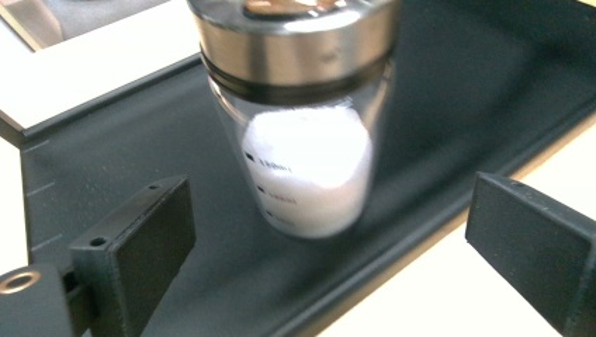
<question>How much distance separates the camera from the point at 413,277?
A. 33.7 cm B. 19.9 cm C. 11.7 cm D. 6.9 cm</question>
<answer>C</answer>
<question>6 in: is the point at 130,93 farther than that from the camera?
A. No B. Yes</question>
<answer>B</answer>
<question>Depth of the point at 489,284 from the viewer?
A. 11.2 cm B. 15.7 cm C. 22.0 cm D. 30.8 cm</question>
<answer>A</answer>
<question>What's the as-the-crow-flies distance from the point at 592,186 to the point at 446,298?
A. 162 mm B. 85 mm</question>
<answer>B</answer>
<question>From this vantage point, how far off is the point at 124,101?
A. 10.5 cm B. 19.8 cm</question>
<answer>B</answer>
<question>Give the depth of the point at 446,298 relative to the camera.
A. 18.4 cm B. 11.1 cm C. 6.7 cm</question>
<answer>B</answer>
